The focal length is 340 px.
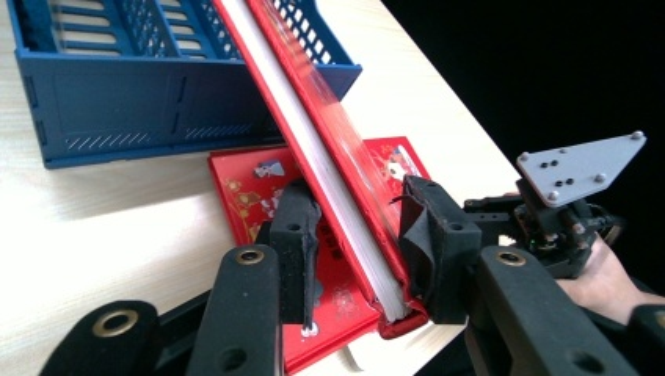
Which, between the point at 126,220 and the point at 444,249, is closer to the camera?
the point at 444,249

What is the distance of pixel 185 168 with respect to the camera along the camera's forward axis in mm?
287

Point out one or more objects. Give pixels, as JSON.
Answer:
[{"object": "raised red book", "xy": [330, 148]}]

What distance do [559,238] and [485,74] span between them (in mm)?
1040

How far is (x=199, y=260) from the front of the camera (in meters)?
0.252

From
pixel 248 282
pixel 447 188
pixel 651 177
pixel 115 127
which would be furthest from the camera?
pixel 651 177

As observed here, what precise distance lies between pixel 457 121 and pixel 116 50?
1.592 ft

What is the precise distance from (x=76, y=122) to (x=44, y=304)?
0.371 feet

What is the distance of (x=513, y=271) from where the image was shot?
65 mm

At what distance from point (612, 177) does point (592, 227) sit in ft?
0.123

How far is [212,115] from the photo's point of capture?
27.9 centimetres

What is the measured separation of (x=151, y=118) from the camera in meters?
0.250

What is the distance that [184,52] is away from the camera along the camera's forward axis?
35.4cm

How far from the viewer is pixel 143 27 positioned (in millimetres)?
289

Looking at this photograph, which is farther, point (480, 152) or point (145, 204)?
point (480, 152)

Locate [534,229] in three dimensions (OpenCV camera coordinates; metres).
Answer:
(0.164, 0.034, 0.274)

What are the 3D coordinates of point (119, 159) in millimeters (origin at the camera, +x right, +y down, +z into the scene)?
(-164, -23, 262)

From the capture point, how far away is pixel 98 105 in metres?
0.217
